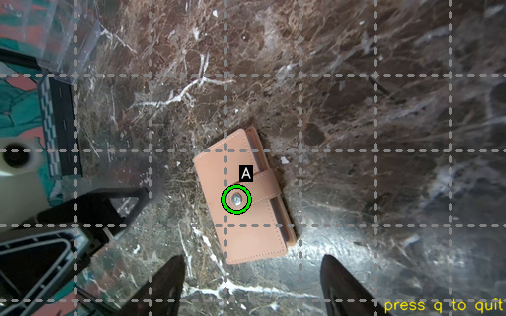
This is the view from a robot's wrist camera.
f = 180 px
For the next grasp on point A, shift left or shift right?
Left
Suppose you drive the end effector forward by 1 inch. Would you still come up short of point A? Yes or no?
Yes
